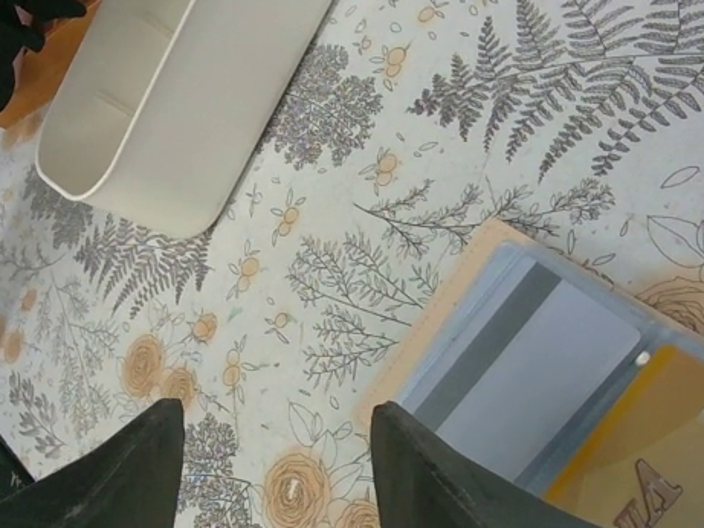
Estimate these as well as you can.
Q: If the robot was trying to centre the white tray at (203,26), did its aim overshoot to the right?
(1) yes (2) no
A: (1) yes
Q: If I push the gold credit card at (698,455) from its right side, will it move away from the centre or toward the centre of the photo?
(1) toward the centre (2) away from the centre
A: (1) toward the centre
